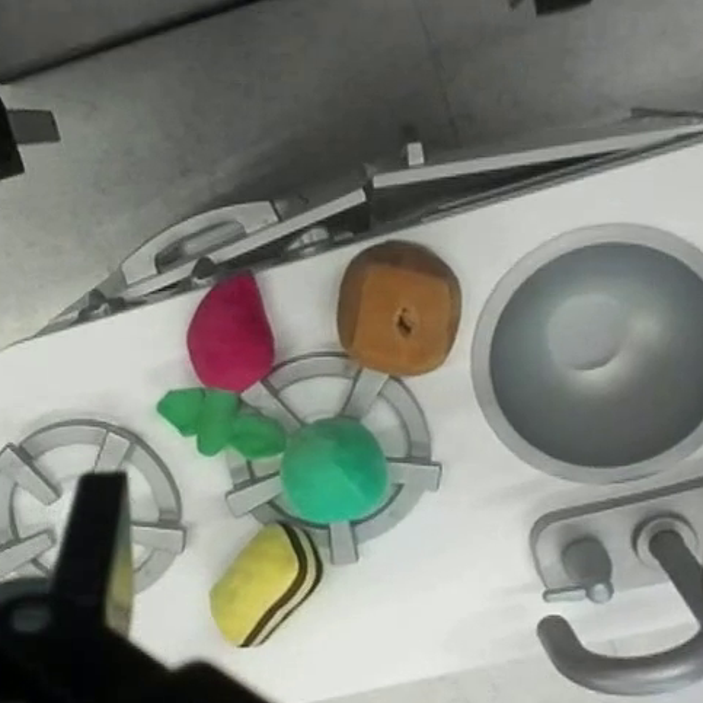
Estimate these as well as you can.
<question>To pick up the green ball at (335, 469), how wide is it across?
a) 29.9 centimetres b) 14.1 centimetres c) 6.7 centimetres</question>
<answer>c</answer>
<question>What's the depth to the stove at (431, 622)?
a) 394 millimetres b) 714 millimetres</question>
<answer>b</answer>
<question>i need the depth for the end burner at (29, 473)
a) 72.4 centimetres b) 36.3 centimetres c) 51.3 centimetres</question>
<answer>a</answer>
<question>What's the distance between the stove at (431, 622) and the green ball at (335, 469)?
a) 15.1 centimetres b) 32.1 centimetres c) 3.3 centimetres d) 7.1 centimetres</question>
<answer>a</answer>
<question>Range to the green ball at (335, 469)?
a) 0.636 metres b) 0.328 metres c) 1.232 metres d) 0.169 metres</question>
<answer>a</answer>
